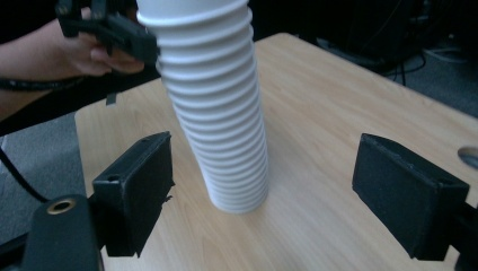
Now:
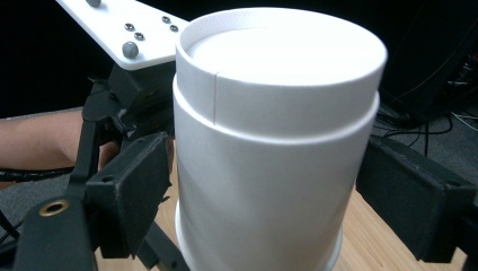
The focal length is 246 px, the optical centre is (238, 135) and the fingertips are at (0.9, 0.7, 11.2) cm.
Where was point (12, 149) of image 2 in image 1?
[19, 57]
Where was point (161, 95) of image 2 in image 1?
out of view
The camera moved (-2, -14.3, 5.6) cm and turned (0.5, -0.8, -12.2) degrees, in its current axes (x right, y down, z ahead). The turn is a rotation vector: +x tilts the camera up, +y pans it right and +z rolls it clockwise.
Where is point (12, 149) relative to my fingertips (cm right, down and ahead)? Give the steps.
In image 1: (19, 57)
Lens distortion: small
With the camera's turn undone = (19, 57) rotated by (-0.5, 0.8, 12.2) degrees = (47, 17)
Disparity in y = 17 − 149 = -132 px
Pixels from centre = 17 − 135 = -118 px
Depth = (focal length × move down − pixels from centre × move ahead) ÷ disparity = (246 × (-14.3) − (-118) × 5.6) ÷ (-132) = (-3517.8 − (-660.8)) ÷ (-132) = -2857 ÷ (-132) = 21.6 cm
Right of the camera ≈ -20.0 cm
Down from the camera ≈ 1.3 cm
From the fingertips = (right, down, depth) − fingertips = (-20.0, 1.3, 21.6) − (0.9, 0.7, 11.2) = (-20.9, 0.6, 10.4) cm
Between the fingers? no
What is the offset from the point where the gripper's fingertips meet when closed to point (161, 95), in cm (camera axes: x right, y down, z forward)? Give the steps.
In image 1: out of view, so can't triangulate
Estimated depth ≈ 14.9 cm
Right of the camera = (x − centre x) × depth ÷ focal length = (161 − 238) × 14.9 ÷ 246 = -4.7 cm
Down from the camera = (y − centre y) × depth ÷ focal length = (95 − 135) × 14.9 ÷ 246 = -2.4 cm
From the fingertips = (right, down, depth) − fingertips = (-4.7, -2.4, 14.9) − (0.9, 0.7, 11.2) = (-5.6, -3.1, 3.7) cm
Between the fingers? no
